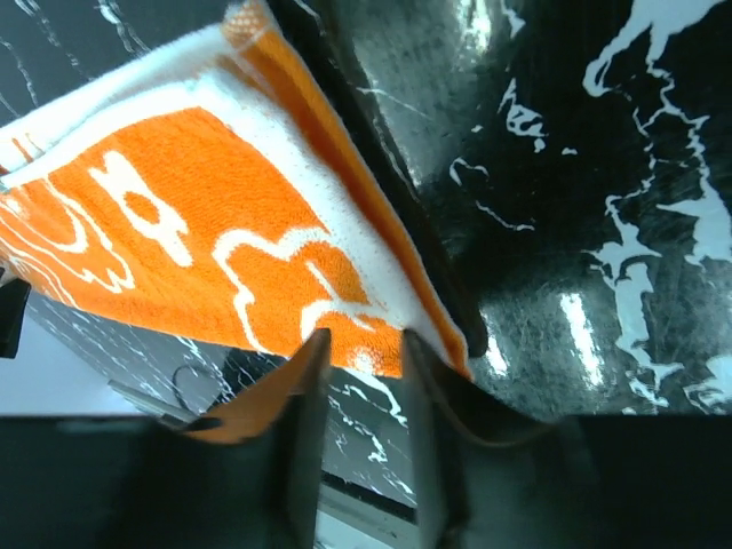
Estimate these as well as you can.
1. How far ahead of your fingertips is the towel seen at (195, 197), counting only the way the gripper faces, in cm?
3 centimeters.
2. Is the towel left or right of the gripper, and by how much, in cm?
Left 5 centimeters.
